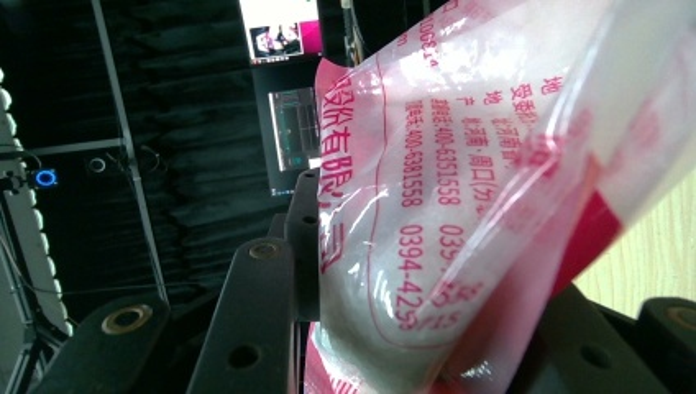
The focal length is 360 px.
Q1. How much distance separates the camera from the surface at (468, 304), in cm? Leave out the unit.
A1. 6.3

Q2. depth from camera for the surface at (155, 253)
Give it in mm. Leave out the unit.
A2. 3457

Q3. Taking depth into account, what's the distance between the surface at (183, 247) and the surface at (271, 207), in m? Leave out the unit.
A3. 1.008

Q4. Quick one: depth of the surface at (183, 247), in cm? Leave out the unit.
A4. 344.7

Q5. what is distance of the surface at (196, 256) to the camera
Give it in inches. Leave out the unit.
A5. 135.9

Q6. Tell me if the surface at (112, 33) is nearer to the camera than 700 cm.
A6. Yes.

